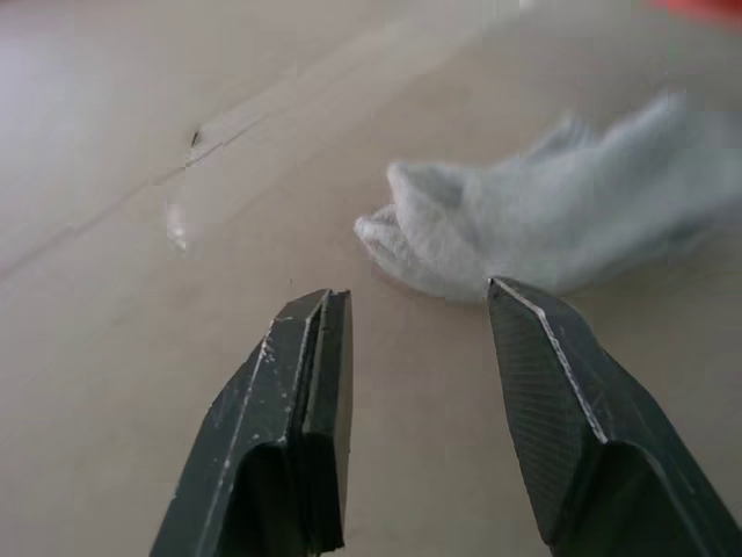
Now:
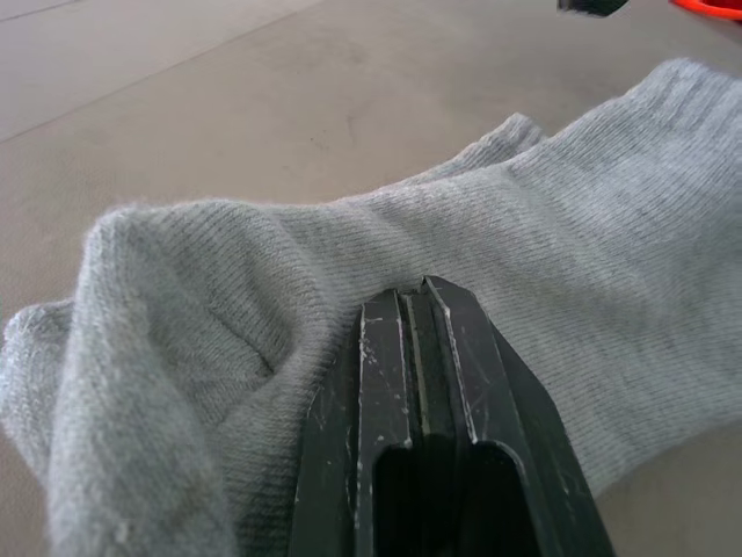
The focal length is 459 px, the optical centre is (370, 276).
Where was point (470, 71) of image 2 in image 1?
[526, 106]
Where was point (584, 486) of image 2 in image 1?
on the gripper
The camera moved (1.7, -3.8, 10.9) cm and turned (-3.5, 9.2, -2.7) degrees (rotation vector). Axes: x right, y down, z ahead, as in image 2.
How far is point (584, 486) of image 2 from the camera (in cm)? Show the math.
Match in image 1: it moves with the camera, so can't triangulate
Depth by eye ~ 5.2 cm
